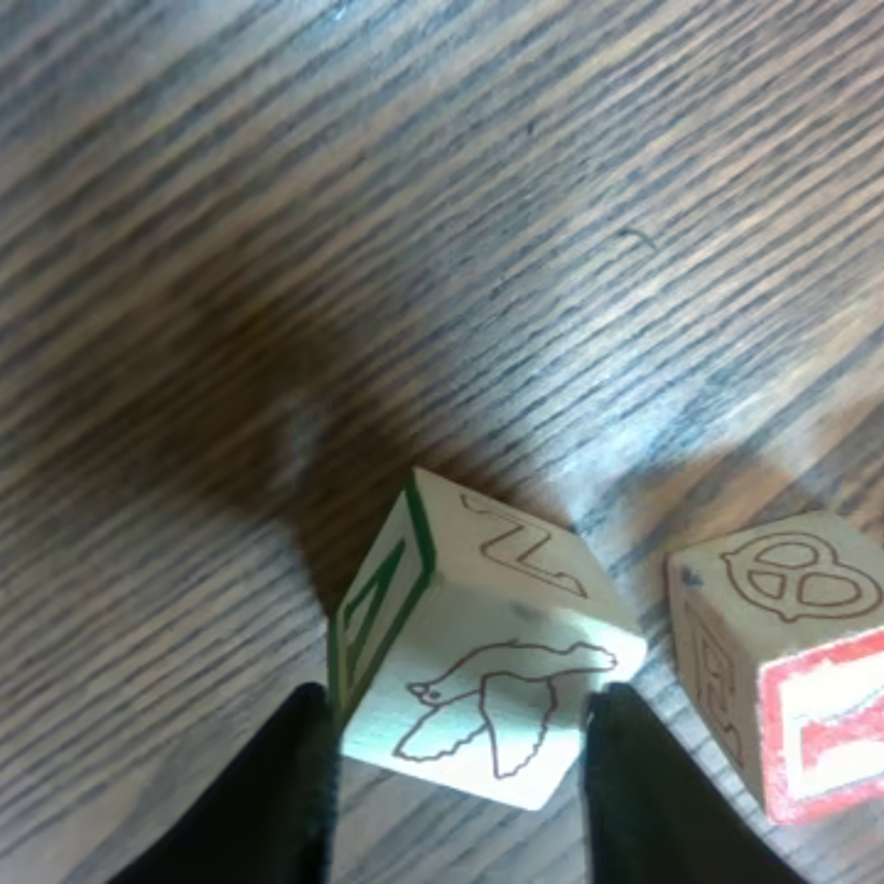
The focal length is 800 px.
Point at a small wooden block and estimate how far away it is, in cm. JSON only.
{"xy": [818, 634], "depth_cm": 10.4}
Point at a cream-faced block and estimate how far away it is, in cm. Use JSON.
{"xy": [484, 629], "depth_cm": 9.3}
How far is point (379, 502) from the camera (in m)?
0.119
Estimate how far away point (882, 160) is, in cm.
11.2
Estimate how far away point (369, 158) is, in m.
0.102
